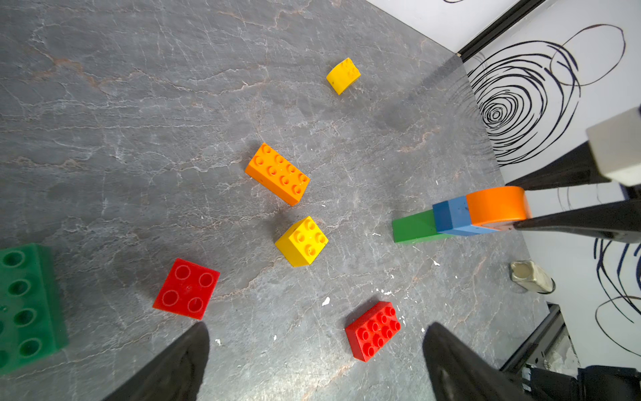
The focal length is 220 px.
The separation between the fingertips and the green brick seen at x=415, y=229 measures 241 mm.
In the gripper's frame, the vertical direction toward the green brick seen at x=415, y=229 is down.
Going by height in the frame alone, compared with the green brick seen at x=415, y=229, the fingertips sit lower.
